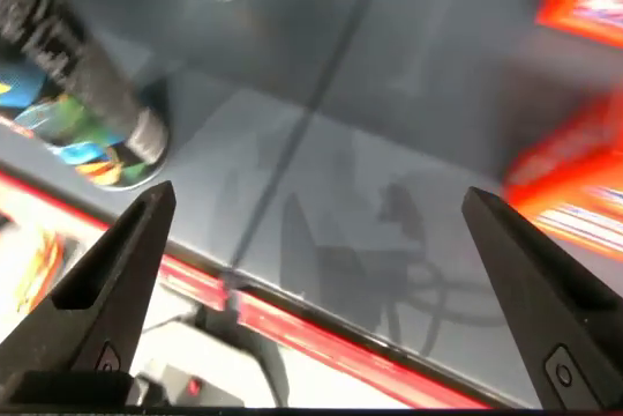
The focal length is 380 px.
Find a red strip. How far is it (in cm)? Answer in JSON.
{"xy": [410, 387], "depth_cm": 23.3}
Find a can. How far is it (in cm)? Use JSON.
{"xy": [17, 59], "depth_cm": 14.9}
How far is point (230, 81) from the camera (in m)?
0.296
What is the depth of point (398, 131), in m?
0.274
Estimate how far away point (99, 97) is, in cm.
19.6
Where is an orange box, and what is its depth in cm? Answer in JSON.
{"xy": [585, 186], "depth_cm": 17.4}
